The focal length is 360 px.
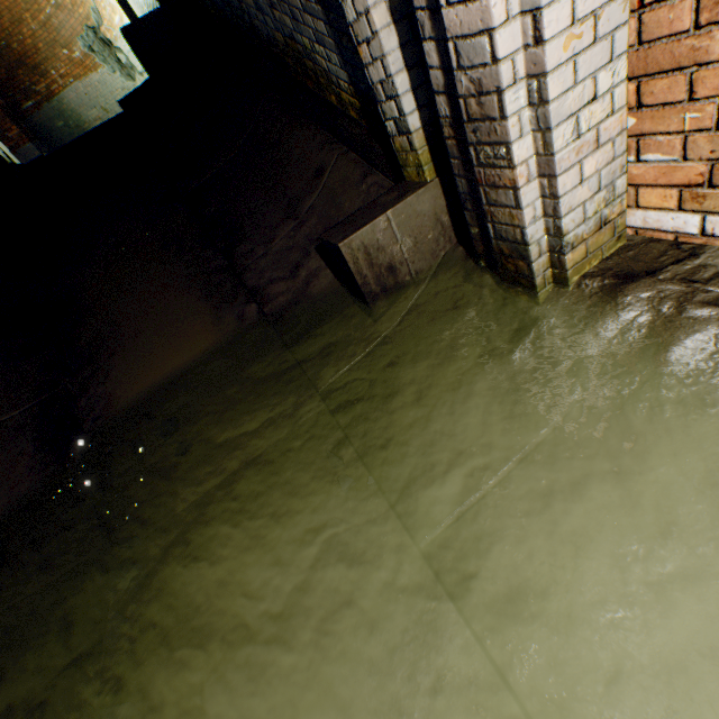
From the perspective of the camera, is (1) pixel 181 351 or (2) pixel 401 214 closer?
(2) pixel 401 214

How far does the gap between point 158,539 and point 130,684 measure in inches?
28.9

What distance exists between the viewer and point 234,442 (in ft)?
8.26

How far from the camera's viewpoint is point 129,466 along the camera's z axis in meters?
2.59

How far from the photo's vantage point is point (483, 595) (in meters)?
1.22

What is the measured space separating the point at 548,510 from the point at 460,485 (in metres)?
0.34

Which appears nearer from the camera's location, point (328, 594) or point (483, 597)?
point (483, 597)

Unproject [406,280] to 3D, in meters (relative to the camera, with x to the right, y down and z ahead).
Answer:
(0.30, -0.51, 2.31)

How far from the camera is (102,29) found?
9.95m

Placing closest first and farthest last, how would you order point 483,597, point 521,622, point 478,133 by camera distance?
point 521,622 → point 483,597 → point 478,133

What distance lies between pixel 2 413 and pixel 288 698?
122 inches

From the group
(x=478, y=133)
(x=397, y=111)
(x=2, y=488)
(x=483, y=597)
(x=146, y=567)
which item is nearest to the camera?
(x=483, y=597)

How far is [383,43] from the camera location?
174cm

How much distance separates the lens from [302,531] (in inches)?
73.0

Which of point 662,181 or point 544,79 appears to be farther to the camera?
point 662,181

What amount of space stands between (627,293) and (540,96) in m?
0.81

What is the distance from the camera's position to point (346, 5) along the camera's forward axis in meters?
1.78

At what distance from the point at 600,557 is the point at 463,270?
1586 mm

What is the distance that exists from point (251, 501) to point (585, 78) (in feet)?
8.11

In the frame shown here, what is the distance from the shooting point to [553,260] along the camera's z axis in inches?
62.6

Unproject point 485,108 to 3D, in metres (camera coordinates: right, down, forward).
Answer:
(0.45, -0.90, 1.29)

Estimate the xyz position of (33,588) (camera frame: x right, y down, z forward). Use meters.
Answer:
(-1.99, 1.40, 2.20)

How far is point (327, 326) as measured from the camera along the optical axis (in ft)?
8.66
